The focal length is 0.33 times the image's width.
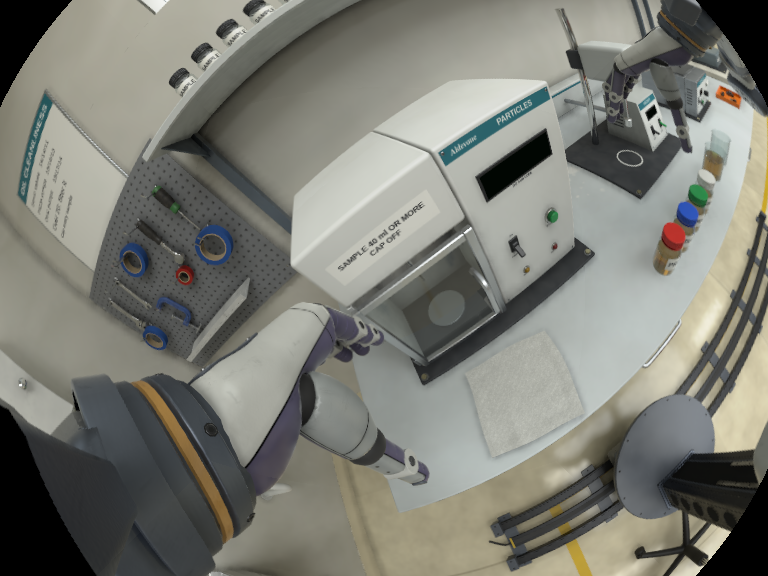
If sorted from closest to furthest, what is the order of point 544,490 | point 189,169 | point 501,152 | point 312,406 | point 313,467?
1. point 312,406
2. point 501,152
3. point 189,169
4. point 544,490
5. point 313,467

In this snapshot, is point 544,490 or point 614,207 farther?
point 544,490

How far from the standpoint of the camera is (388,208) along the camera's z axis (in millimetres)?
254

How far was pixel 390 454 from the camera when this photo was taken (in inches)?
4.38

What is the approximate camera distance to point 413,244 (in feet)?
0.96

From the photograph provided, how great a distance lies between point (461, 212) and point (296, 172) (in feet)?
1.68

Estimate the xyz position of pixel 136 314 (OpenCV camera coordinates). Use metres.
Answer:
(-0.953, 0.102, 0.653)

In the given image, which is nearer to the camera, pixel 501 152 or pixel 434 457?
pixel 501 152

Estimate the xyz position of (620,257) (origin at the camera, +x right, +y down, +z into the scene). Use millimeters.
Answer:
(443, -57, 332)

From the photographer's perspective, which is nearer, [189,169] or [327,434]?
[327,434]

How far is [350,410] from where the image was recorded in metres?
0.09

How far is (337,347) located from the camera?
0.689 feet

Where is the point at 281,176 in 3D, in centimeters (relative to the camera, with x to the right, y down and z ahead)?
(-27.5, -29.9, 60.4)

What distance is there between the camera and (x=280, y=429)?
6.6 centimetres

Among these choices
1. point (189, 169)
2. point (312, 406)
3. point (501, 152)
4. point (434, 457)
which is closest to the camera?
point (312, 406)

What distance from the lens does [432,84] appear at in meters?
0.54

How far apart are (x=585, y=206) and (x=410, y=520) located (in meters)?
1.48

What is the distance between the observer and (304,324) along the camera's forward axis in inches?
4.42

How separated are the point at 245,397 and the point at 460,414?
1.327 ft

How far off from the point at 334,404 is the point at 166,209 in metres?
0.77

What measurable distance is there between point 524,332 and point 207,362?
3.980ft

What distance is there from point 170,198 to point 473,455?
0.88m

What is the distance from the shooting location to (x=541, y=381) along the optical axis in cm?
33.0
